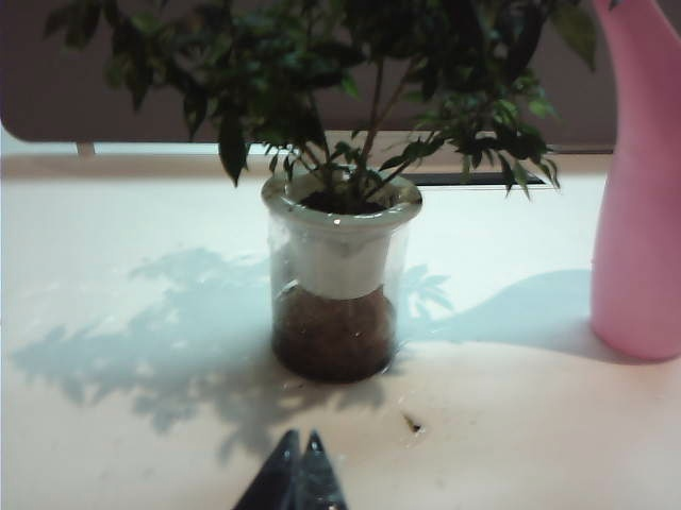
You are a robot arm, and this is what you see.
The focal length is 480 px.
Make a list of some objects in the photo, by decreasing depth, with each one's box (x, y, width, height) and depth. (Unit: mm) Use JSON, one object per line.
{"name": "pink bottle", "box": [592, 0, 89, 360], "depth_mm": 380}
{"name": "potted green plant", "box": [45, 0, 550, 381], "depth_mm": 300}

